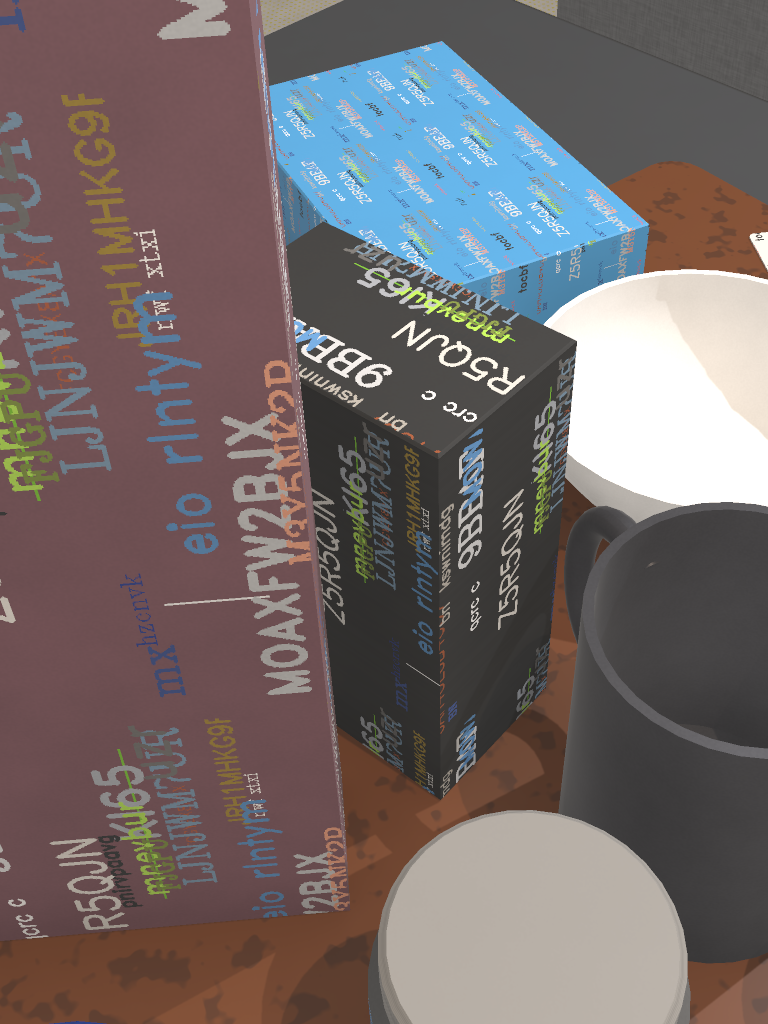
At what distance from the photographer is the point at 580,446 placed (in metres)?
0.531

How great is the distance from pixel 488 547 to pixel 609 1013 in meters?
0.134

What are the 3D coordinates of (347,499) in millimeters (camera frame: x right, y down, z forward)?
(-10, -3, 360)

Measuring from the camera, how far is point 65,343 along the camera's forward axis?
0.241m

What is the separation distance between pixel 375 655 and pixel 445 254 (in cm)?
21.4

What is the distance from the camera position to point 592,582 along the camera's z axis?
353mm

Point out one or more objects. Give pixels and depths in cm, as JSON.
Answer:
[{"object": "box", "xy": [429, 499], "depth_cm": 33.3}]

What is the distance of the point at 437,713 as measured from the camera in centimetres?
39.7

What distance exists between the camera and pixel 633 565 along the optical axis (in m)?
0.375

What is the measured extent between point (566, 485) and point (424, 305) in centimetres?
18.8

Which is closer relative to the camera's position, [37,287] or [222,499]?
[37,287]

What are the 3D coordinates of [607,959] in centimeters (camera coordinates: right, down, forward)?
(4.9, 9.7, 28.4)

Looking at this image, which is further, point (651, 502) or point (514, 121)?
point (514, 121)

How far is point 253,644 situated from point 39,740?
0.214 feet

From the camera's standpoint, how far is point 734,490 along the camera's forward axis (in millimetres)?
521

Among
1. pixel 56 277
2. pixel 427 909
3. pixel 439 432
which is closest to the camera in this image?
pixel 56 277

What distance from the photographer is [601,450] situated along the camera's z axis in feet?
1.766

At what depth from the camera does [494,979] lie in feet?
0.925
